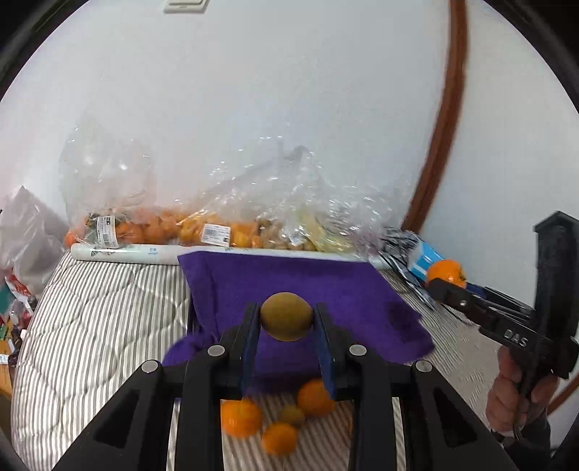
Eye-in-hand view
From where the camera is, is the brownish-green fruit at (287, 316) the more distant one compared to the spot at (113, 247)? no
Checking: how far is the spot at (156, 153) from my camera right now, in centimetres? roughly 35.9 centimetres
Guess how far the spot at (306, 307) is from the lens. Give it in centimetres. roughly 11.5 centimetres
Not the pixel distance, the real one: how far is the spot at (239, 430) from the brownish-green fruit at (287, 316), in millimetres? roughly 130 millimetres
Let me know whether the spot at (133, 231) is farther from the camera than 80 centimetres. no
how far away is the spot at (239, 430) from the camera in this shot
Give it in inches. roughly 5.6 inches
